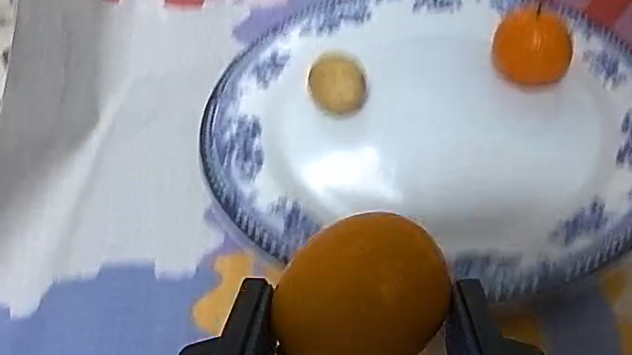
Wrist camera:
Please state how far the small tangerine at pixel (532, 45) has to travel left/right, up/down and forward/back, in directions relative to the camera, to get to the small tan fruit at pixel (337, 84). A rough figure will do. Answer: left: 9 cm, then down: 2 cm, then back: 0 cm
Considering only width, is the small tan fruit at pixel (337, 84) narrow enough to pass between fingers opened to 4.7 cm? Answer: yes
